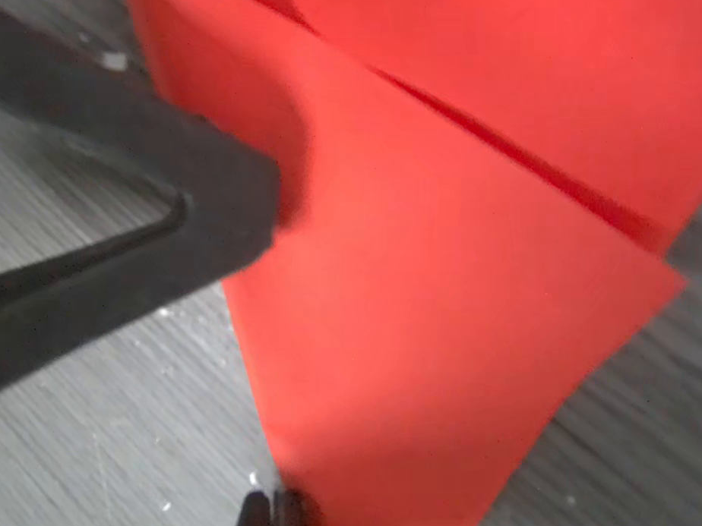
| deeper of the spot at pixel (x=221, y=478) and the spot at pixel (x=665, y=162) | the spot at pixel (x=221, y=478) |
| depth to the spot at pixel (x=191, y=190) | 67 mm |
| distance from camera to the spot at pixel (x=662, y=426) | 77 mm |
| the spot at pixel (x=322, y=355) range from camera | 89 mm |
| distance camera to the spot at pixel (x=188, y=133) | 64 mm |
